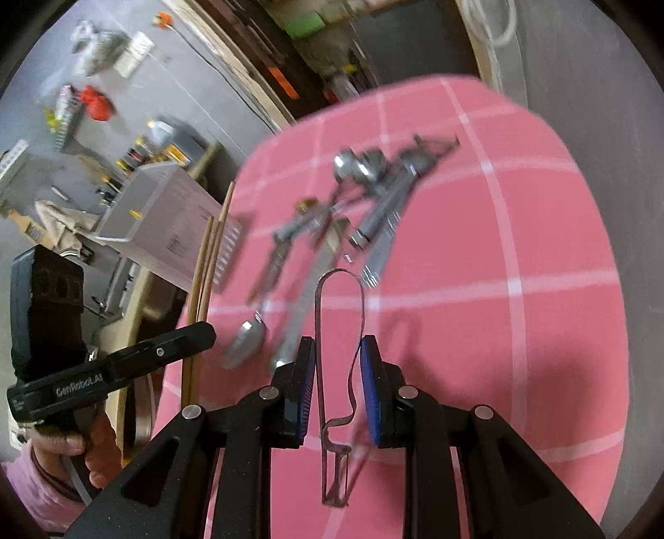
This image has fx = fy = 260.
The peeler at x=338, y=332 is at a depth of 17 centimetres.
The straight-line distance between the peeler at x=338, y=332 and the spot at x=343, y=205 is 13 centimetres.
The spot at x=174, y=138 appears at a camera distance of 61 centimetres.
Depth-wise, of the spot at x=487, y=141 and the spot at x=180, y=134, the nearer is the spot at x=487, y=141.
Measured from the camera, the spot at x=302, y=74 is 110 centimetres away.
